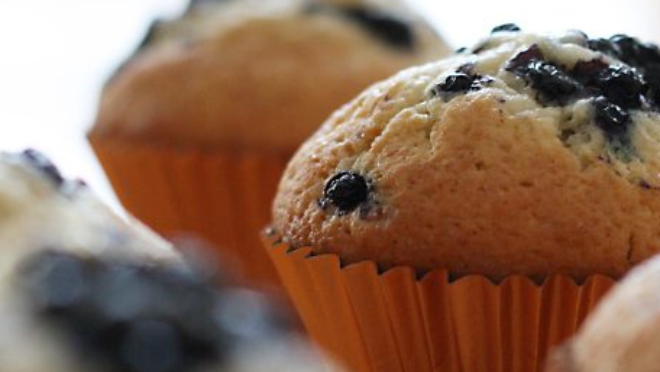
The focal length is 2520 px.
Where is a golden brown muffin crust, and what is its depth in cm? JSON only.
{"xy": [504, 175], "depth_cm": 36.5}
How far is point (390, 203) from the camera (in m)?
0.369
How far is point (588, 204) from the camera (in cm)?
36.3
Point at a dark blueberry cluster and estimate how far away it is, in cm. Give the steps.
Location: (144, 316)
Opposite edges: (22, 290), (277, 333)
Size in the image = √((277 - 22)² + (333 - 290)²) = 259 px
True size ≈ 2.7 cm
Distance from the camera = focal length × true size / size in the image = 2520 × 2.7 / 259 = 26.3 cm
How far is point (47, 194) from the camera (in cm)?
32.0
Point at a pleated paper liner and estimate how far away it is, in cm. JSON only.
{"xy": [442, 352], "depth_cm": 37.5}
